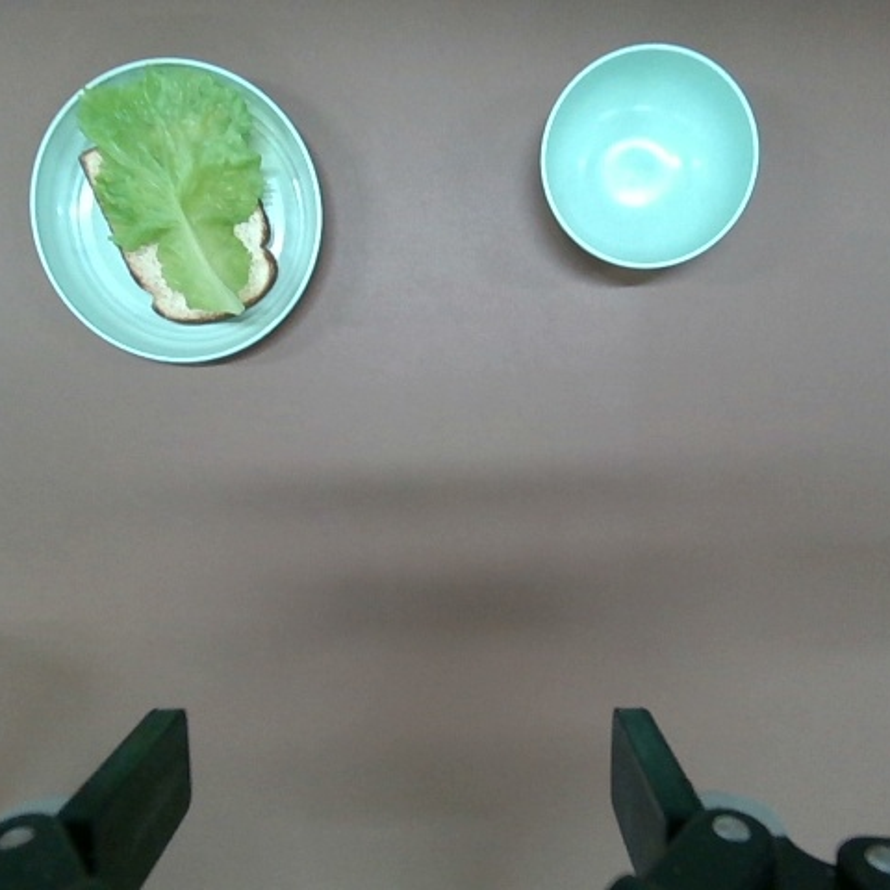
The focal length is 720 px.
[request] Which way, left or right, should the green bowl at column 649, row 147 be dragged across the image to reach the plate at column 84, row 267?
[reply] left
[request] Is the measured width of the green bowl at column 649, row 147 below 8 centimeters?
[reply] no
